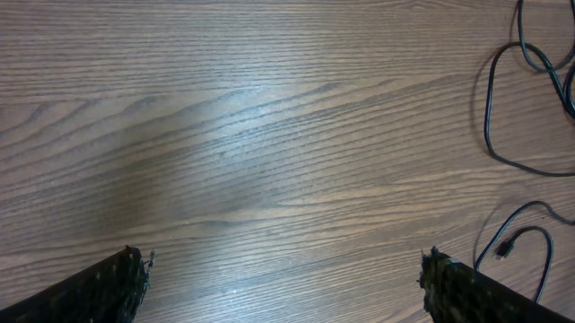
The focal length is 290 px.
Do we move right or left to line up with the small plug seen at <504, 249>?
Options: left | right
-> right
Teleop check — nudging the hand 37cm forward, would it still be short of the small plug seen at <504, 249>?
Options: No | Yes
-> No
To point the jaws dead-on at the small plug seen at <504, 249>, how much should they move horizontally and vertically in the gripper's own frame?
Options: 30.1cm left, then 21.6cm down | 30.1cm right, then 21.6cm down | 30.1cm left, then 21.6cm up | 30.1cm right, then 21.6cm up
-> 30.1cm right, then 21.6cm down
